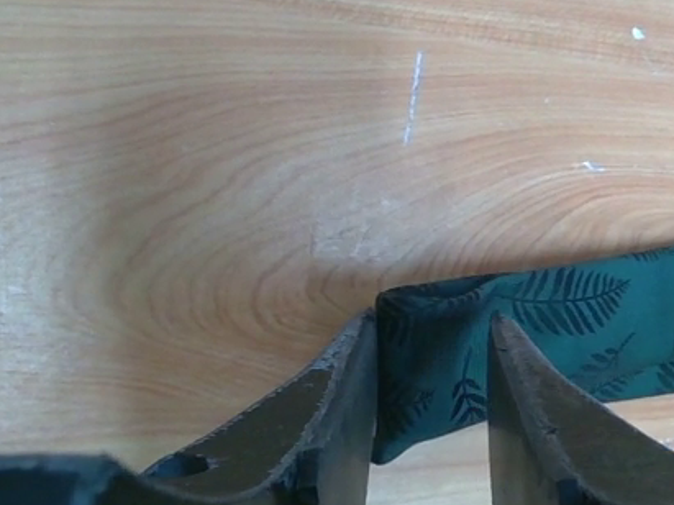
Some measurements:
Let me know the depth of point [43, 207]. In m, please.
Around 0.150 m

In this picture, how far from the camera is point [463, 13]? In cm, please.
Around 17.2 cm

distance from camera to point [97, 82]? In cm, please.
Around 15.1 cm

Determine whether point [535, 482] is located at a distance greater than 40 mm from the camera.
Yes

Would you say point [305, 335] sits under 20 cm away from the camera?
Yes

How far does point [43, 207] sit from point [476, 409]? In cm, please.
Around 10.9 cm

